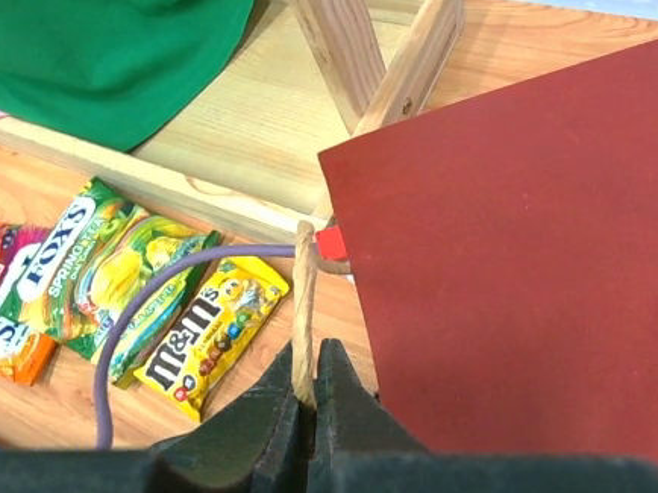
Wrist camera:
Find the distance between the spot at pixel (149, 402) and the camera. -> about 43.5 centimetres
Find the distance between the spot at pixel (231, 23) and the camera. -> about 54.1 centimetres
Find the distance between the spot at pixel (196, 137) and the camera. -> about 52.6 centimetres
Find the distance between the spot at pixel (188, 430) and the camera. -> about 41.7 centimetres
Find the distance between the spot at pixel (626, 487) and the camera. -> about 3.1 centimetres
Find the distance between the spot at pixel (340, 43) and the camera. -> about 36.7 centimetres
